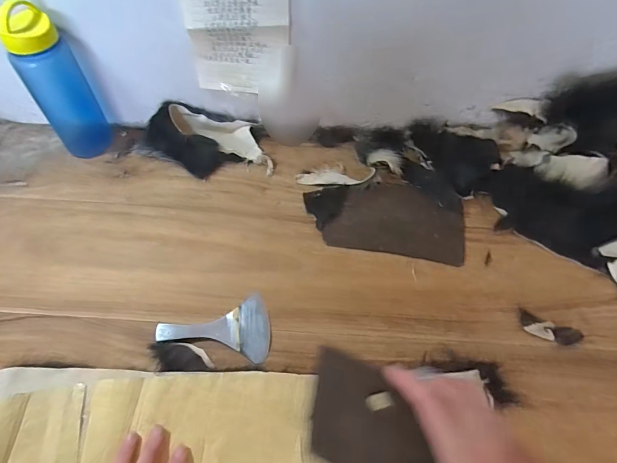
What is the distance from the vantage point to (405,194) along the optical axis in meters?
0.577

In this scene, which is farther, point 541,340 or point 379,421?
point 541,340

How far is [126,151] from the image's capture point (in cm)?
57.5

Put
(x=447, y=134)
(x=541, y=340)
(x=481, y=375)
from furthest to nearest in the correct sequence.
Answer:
(x=447, y=134) → (x=541, y=340) → (x=481, y=375)

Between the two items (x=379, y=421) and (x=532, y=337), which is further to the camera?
(x=532, y=337)

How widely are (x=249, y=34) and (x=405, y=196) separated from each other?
0.331 meters

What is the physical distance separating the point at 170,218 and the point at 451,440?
43.3 cm

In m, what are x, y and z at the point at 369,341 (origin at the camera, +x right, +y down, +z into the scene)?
(0.073, 0.138, 0.449)

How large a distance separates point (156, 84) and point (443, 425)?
58.4 cm

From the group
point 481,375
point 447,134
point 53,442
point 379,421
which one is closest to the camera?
point 379,421

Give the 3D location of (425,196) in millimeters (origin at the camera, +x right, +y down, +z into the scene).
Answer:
(179, -55, 574)

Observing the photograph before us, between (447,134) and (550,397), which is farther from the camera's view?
(447,134)

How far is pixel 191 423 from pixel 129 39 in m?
0.519

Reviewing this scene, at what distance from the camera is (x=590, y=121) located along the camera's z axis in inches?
21.77

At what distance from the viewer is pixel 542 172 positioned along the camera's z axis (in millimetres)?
563

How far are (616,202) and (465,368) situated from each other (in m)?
0.315

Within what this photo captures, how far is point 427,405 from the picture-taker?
0.276 metres

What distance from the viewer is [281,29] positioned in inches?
18.45

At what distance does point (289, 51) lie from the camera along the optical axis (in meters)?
0.494

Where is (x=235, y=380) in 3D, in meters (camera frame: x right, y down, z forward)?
(-0.085, 0.169, 0.391)

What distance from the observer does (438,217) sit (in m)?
0.557

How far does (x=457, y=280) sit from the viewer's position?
50.6 centimetres

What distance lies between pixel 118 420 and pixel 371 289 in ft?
1.125
